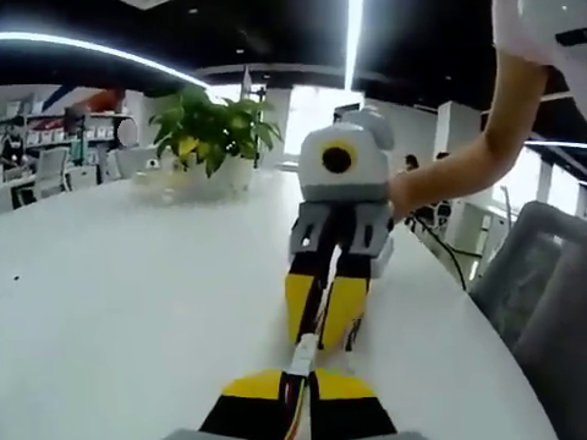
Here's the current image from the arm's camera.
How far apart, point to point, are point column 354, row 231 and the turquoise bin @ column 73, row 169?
I can't find the turquoise bin in this picture.
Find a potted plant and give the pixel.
column 213, row 131
